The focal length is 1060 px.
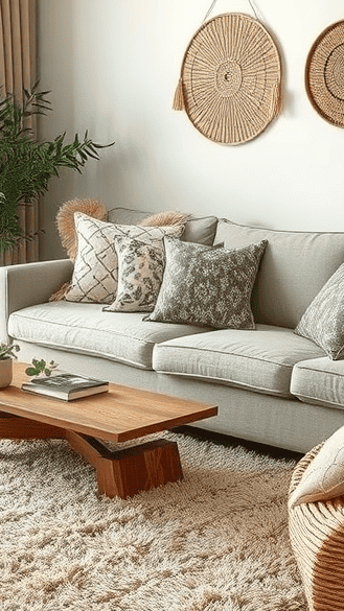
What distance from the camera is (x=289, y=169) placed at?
205 inches

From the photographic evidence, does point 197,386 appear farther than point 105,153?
No

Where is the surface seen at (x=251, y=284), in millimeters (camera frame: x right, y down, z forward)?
(353, -93, 4710)

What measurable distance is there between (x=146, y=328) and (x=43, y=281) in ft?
2.98

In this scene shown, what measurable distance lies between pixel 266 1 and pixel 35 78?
5.85ft

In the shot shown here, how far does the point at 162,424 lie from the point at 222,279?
1.21 meters

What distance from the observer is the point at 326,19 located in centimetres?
497

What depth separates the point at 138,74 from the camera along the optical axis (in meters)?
5.87

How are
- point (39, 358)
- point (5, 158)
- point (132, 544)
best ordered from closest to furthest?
point (132, 544) → point (39, 358) → point (5, 158)

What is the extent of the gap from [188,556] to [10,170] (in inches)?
122

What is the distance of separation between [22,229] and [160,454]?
2.83 m

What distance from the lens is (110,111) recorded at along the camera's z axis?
238 inches

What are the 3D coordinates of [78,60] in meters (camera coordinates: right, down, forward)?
(-0.55, -1.44, 6.20)

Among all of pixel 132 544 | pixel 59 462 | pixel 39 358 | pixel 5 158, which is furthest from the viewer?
pixel 5 158

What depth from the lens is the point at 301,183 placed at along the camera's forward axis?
17.0 ft

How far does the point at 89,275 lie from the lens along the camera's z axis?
514 centimetres

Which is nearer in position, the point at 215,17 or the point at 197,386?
the point at 197,386

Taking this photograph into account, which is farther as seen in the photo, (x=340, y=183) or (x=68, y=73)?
(x=68, y=73)

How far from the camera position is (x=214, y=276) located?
465 cm

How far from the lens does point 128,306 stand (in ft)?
16.2

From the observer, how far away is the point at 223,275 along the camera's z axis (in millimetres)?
4656

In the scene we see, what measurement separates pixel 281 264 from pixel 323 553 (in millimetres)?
2382

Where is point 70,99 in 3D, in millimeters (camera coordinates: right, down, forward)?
(-604, -1226, 6287)
